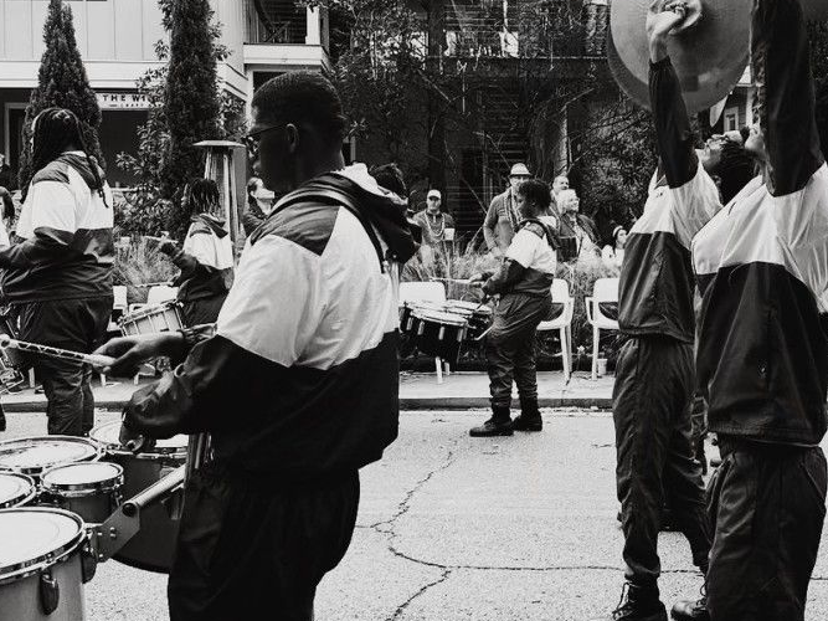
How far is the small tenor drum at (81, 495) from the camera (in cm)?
317.6
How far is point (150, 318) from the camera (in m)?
4.375
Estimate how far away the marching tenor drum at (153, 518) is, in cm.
330.9
